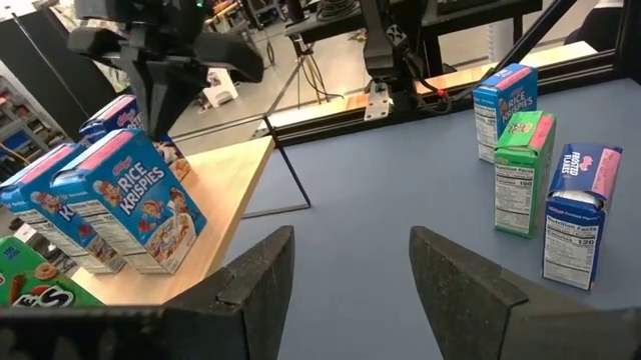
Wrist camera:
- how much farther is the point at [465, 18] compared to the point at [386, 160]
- 0.301m
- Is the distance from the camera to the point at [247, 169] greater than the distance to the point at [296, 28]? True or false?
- false
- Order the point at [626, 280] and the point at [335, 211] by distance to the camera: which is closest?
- the point at [626, 280]
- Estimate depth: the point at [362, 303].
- 0.379m
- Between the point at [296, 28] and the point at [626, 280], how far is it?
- 1.024m
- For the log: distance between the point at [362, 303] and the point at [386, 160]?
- 0.276m
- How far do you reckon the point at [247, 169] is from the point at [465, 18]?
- 0.795m
